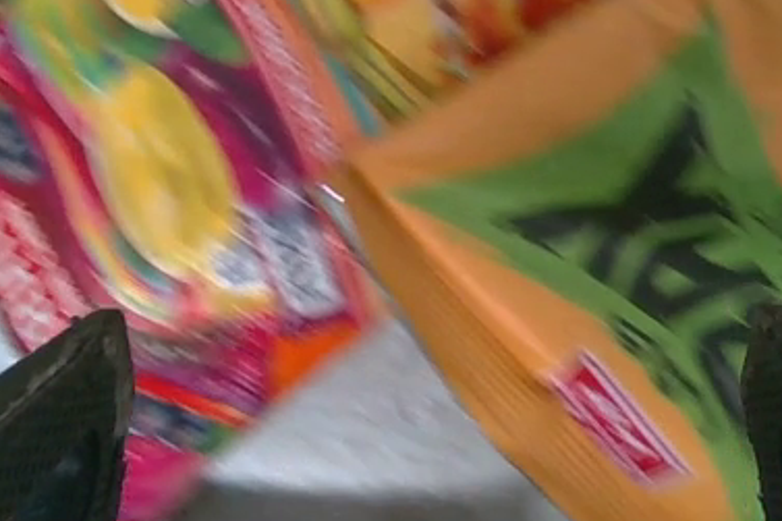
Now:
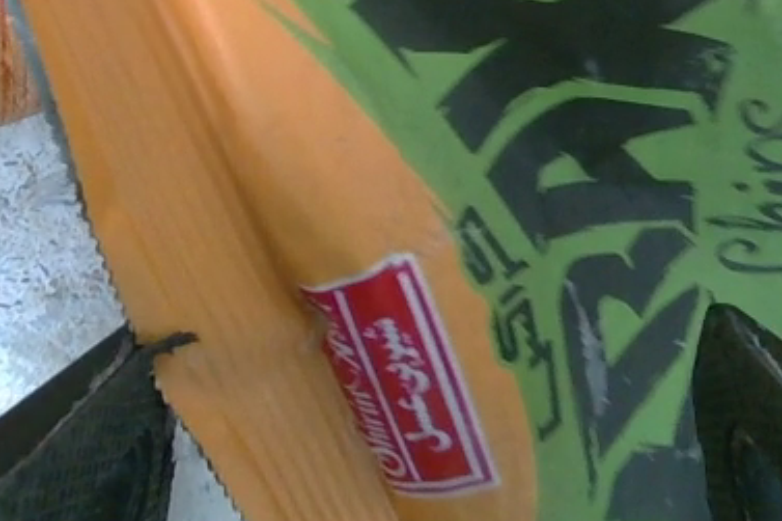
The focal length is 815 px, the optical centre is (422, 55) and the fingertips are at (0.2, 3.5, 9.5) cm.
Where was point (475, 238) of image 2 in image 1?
[624, 331]
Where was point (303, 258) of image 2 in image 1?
[538, 370]
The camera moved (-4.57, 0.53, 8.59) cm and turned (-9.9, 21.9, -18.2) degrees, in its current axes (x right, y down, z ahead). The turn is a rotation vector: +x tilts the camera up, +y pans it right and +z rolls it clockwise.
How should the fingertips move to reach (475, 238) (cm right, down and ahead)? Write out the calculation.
Same point in image 1: (624, 331)
Lens distortion: small
With the camera's turn undone = (624, 331) rotated by (9.9, -21.9, 18.2) degrees = (240, 180)
Shift in x = 240 - 475 = -235 px
Pixels from centre = 240 - 422 = -182 px
Depth = (focal length × move right - pixels from centre × move ahead) / shift = (815 × (-4.57) - (-182) × 8.59) / (-235) = (-3724.55 - (-1563.38)) / (-235) = -2161.17 / (-235) = 9.2 cm
Right of the camera = (x - centre x) × depth / focal length = (475 - 422) × 9.2 / 815 = 0.6 cm
Down from the camera = (y - centre y) × depth / focal length = (238 - 55) × 9.2 / 815 = 2.1 cm
Offset = (right, down, depth) - fingertips = (0.6, 2.1, 9.2) - (0.2, 3.5, 9.5) = (0.4, -1.4, -0.3) cm
If I closed now, would that point be between the fingertips? maybe
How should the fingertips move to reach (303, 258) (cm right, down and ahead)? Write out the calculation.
Same point in image 1: (538, 370)
Lens distortion: small
With the camera's turn undone = (538, 370) rotated by (9.9, -21.9, 18.2) degrees = (146, 197)
Shift in x = 146 - 303 = -157 px
Pixels from centre = 146 - 422 = -276 px
Depth = (focal length × move right - pixels from centre × move ahead) / shift = (815 × (-4.57) - (-276) × 8.59) / (-157) = (-3724.55 - (-2370.84)) / (-157) = -1353.71 / (-157) = 8.6 cm
Right of the camera = (x - centre x) × depth / focal length = (303 - 422) × 8.6 / 815 = -1.3 cm
Down from the camera = (y - centre y) × depth / focal length = (258 - 55) × 8.6 / 815 = 2.1 cm
Offset = (right, down, depth) - fingertips = (-1.3, 2.1, 8.6) - (0.2, 3.5, 9.5) = (-1.5, -1.4, -0.9) cm
If I closed now, would that point be between the fingertips? maybe
